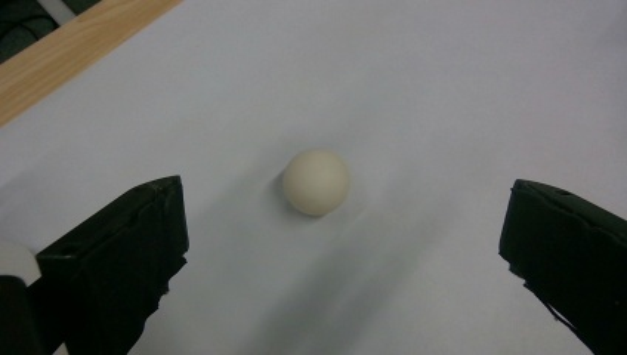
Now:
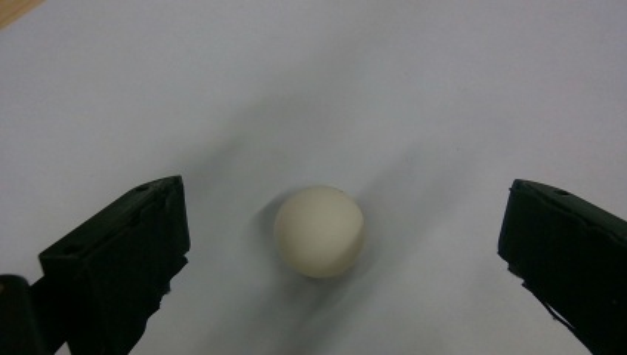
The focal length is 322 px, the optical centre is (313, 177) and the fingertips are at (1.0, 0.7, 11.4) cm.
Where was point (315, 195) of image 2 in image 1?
[312, 154]
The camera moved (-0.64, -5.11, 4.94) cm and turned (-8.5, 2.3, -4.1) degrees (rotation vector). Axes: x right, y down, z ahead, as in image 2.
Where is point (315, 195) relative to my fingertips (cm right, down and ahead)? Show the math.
Match in image 1: (312, 154)
Lens distortion: small
Without the rotation = (312, 154) rotated by (8.5, -2.3, 4.1) degrees = (302, 105)
Shift in y = 105 - 195 = -90 px
Pixels from centre = 105 - 177 = -72 px
Depth = (focal length * move down - pixels from centre * move ahead) / shift = (322 * (-5.11) - (-72) * 4.94) / (-90) = (-1645.42 - (-355.68)) / (-90) = -1289.74 / (-90) = 14.3 cm
Right of the camera = (x - centre x) * depth / focal length = (315 - 313) * 14.3 / 322 = 0.1 cm
Down from the camera = (y - centre y) * depth / focal length = (195 - 177) * 14.3 / 322 = 0.8 cm
Offset = (right, down, depth) - fingertips = (0.1, 0.8, 14.3) - (1.0, 0.7, 11.4) = (-0.9, 0.1, 2.9) cm
Is that point where the fingertips would close? no
